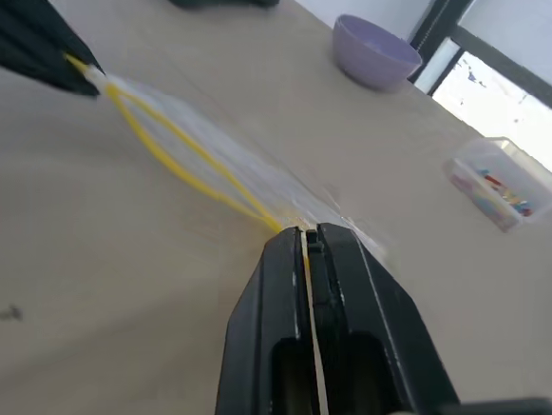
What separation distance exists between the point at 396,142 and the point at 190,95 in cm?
23.9

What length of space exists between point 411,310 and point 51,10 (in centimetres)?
19.7

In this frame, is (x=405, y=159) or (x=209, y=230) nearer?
(x=209, y=230)

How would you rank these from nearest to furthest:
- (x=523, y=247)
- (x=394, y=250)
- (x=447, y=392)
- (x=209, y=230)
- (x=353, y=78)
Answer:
1. (x=447, y=392)
2. (x=209, y=230)
3. (x=394, y=250)
4. (x=523, y=247)
5. (x=353, y=78)

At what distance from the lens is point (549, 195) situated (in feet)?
1.348

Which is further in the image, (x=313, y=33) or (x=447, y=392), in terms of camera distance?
(x=313, y=33)

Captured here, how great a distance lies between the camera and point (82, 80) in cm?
17.8

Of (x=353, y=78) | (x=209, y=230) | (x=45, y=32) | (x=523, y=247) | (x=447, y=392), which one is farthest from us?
(x=353, y=78)

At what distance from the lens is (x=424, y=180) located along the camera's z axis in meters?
0.394

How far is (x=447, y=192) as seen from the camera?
0.397 m

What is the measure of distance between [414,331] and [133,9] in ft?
1.418

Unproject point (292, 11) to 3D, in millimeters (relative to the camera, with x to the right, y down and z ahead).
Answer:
(26, -311, 588)

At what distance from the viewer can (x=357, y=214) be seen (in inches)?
11.59

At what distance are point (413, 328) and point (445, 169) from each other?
16.23 inches

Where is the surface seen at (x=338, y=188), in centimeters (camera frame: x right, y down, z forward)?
(5.2, -1.5, 30.8)

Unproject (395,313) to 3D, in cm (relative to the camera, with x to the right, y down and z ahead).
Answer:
(2.0, 1.8, 6.4)

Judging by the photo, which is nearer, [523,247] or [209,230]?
[209,230]

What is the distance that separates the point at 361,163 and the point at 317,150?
49 mm

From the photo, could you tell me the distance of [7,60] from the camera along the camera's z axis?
16.1cm

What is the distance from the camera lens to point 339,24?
438mm

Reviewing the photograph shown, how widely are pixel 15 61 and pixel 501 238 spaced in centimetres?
41.9

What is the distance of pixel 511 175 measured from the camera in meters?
0.423

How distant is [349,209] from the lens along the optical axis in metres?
0.294
